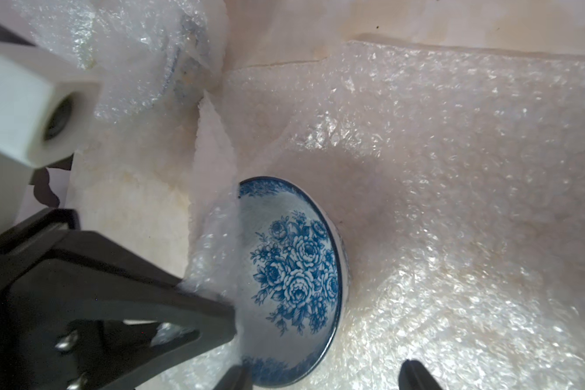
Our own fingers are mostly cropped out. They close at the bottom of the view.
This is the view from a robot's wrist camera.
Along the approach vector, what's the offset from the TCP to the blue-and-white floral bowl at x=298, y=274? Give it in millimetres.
97 mm
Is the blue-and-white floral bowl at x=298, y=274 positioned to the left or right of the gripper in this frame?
left
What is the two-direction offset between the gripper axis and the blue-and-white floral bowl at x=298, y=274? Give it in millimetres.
21 mm to the left, then 31 mm down
